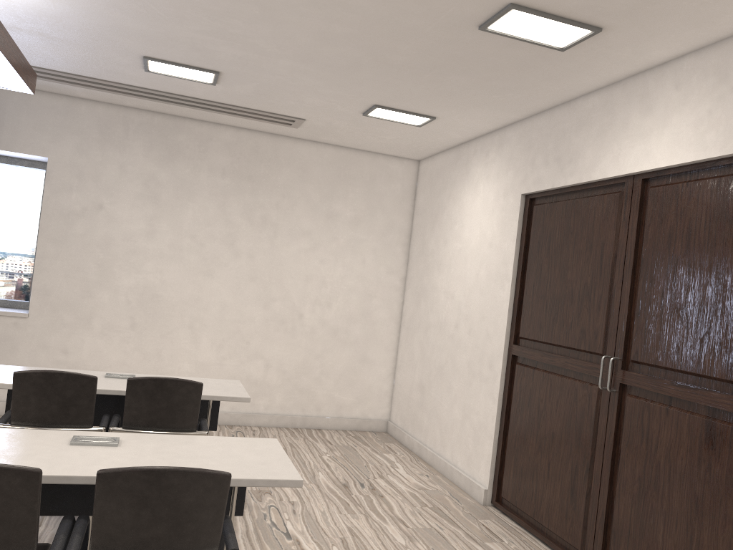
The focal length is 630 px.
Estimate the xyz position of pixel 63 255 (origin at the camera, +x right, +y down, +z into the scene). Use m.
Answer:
(-2.77, -0.18, 5.81)

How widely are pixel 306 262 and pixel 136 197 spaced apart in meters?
1.75

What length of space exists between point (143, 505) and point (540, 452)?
120 inches

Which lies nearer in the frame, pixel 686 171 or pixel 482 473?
pixel 686 171

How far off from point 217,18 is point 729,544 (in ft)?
12.2

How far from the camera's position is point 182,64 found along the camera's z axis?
449 cm

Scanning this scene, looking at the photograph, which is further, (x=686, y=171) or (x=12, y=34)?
(x=12, y=34)

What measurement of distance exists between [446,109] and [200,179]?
2.60 m

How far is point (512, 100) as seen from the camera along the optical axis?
14.6 feet

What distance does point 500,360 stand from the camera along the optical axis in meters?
4.79

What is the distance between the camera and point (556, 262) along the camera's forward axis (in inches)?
170

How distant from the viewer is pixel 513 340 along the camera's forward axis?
185 inches

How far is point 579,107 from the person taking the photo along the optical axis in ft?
13.8

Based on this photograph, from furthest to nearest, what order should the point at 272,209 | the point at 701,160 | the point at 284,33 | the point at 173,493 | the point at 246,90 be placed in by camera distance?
the point at 272,209 > the point at 246,90 > the point at 284,33 > the point at 701,160 > the point at 173,493

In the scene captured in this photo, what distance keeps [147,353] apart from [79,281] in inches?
35.6

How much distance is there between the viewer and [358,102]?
4922 mm

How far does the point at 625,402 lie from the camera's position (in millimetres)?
3574

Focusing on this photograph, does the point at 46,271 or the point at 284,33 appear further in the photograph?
the point at 46,271

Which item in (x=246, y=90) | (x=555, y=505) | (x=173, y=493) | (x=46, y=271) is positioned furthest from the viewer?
(x=46, y=271)

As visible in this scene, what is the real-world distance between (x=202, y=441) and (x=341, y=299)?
13.0 feet

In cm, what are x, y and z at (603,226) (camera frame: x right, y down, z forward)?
(146, -30, 390)

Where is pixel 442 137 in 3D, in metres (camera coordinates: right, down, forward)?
(0.69, -1.24, 5.71)

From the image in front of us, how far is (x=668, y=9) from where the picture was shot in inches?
114
